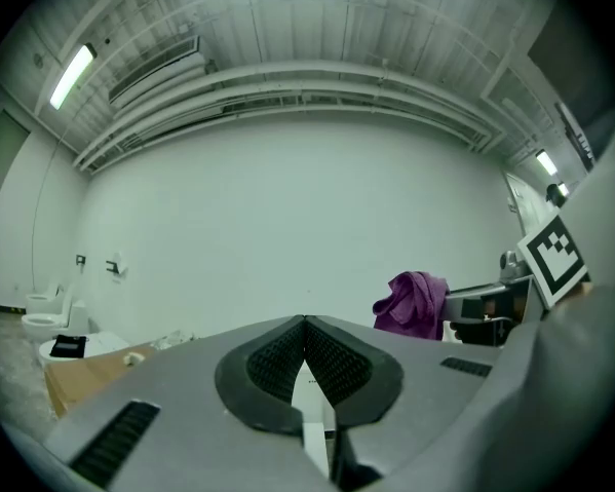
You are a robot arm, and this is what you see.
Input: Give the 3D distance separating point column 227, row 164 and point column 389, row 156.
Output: About 139.5 cm.
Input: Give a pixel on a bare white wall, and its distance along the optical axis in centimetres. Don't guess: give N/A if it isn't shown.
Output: column 281, row 213, 100.7 cm
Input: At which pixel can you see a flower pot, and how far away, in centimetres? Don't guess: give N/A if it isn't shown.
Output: N/A
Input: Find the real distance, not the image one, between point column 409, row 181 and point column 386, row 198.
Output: About 31.8 cm.
